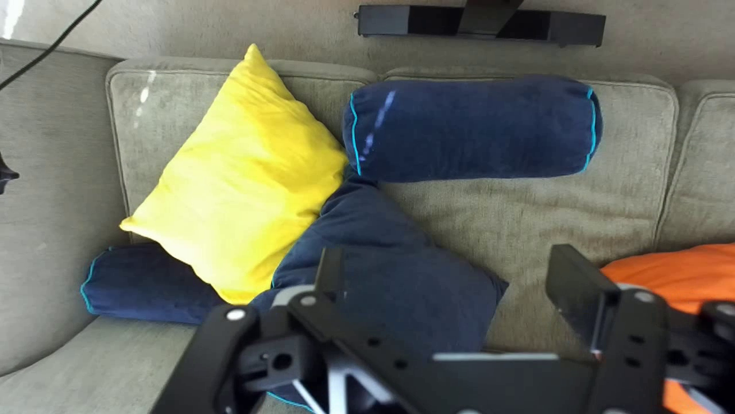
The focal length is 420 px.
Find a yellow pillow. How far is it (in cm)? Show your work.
Location: (252, 178)
Edges: (188, 264), (305, 105)
Apparent span = sqrt((305 - 188)**2 + (264 - 105)**2) = 197 px
True span ~ 36.8 cm
Depth = focal length * true span / apparent span = 420 * 36.8 / 197 = 78.5 cm
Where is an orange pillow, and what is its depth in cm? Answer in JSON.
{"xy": [683, 273], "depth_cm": 74.2}
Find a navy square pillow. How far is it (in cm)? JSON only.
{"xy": [373, 221], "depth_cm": 72.0}
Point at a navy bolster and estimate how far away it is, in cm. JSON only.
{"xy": [471, 129], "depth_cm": 67.5}
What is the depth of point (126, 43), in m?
1.335
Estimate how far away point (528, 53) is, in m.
1.132
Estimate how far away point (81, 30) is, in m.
1.338
